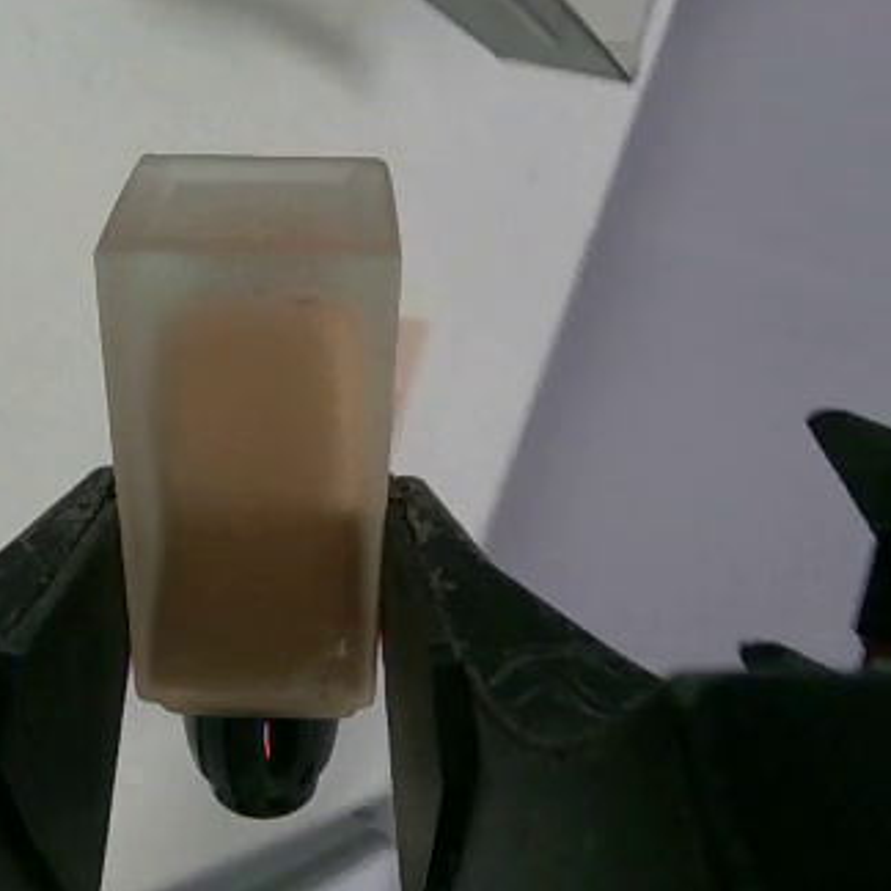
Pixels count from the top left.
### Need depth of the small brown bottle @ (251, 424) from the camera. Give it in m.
0.12 metres

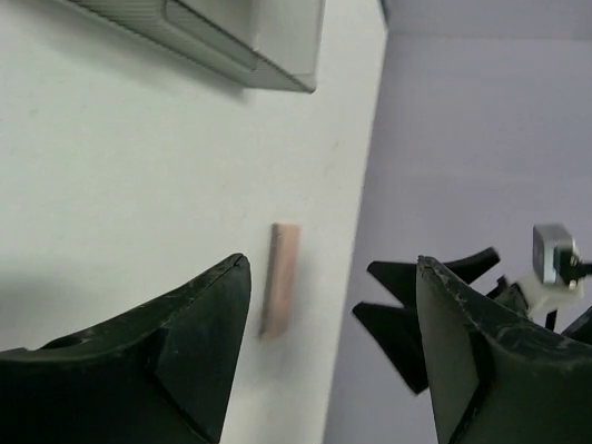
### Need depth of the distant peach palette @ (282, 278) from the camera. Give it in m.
0.39 metres

